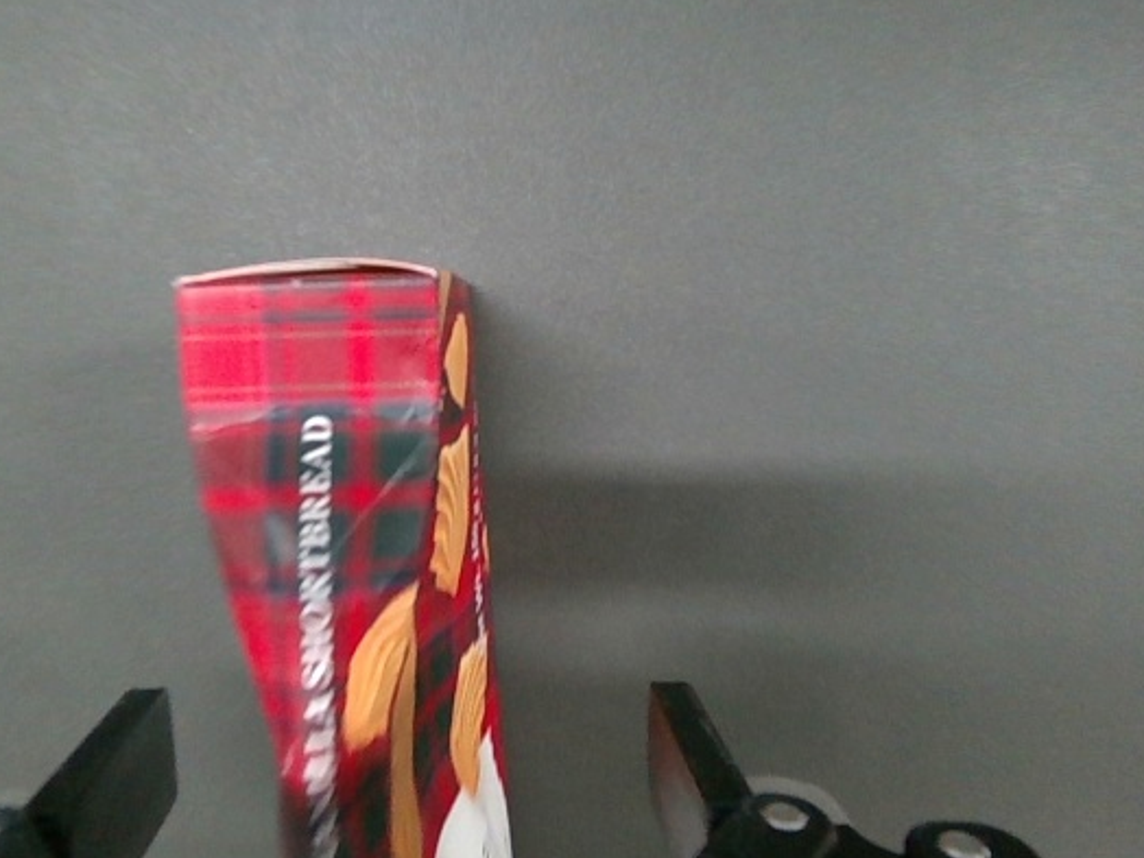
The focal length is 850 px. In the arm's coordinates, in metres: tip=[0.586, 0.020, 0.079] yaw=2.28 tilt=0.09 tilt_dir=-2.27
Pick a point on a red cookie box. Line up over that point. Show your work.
Red cookie box: at (337, 520)
Where the gripper would land: (403, 692)
Offset right in the picture ≈ -0.006 m
Offset up in the picture ≈ 0.041 m
Picture right, in the arm's axes = (cos(yaw), sin(yaw)) = (cos(2.28), sin(2.28)) = (-0.651, 0.759)
Picture up, in the arm's axes = (-sin(yaw), cos(yaw)) = (-0.759, -0.651)
Move = offset right × picture right + offset up × picture up = -0.006 × (-0.651, 0.759) + 0.041 × (-0.759, -0.651) = (-0.027, -0.031) m
Goal = tip + move = (0.586, 0.020) + (-0.027, -0.031) = (0.559, -0.011) m
Length of the move = √((-0.027)² + (-0.031)²) = 0.041 m
Lined up already (within 0.02 m)? 0.041 ≥ 0.02, so no
